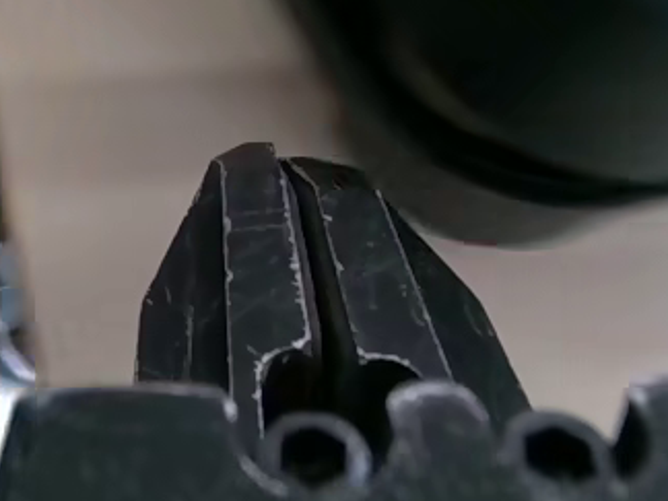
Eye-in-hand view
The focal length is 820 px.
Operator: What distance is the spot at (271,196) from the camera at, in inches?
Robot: Approx. 3.1 inches
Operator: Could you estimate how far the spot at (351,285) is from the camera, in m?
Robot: Approx. 0.069 meters
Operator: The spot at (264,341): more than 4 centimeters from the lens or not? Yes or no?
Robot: Yes
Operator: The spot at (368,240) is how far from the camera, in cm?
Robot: Approx. 7.5 centimeters
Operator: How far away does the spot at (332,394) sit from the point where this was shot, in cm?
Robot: Approx. 6.7 centimeters
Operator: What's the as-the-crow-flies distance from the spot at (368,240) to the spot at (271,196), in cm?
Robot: Approx. 1.0 centimeters
